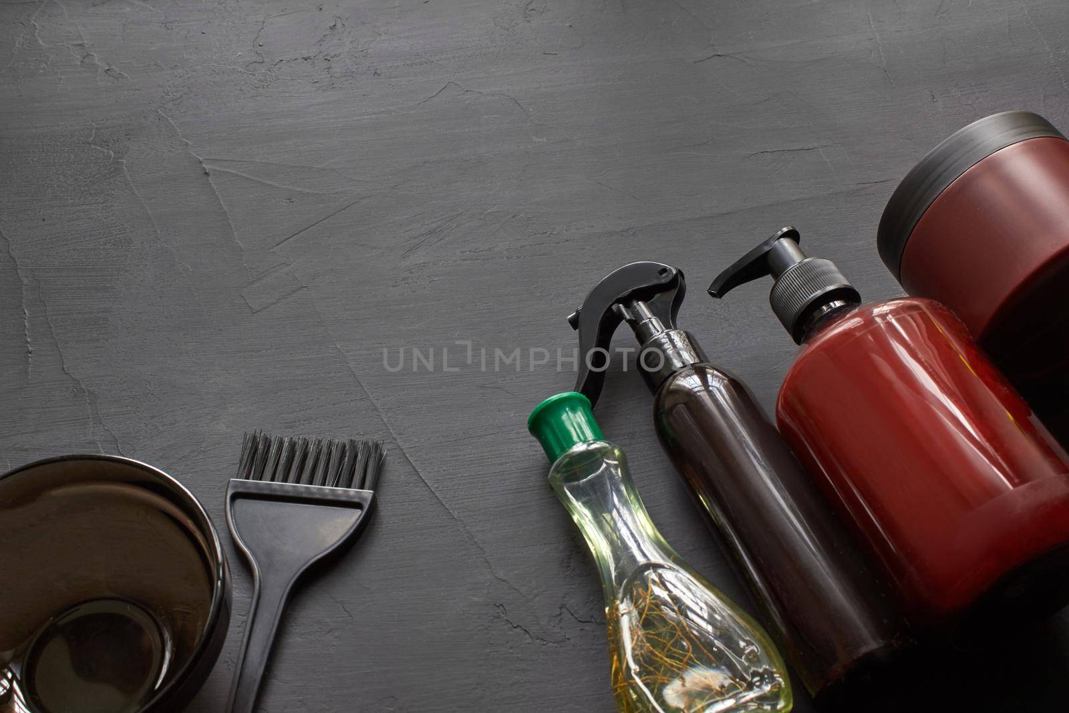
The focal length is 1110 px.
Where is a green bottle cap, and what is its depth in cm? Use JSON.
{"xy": [564, 423], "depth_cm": 40.4}
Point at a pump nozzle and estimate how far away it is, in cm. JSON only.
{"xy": [790, 279], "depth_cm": 41.0}
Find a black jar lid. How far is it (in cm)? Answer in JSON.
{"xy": [947, 173], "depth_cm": 40.4}
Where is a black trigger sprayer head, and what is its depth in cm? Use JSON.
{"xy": [618, 306], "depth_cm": 44.2}
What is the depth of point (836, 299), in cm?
40.5
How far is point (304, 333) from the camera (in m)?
0.48
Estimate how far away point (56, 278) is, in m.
0.49
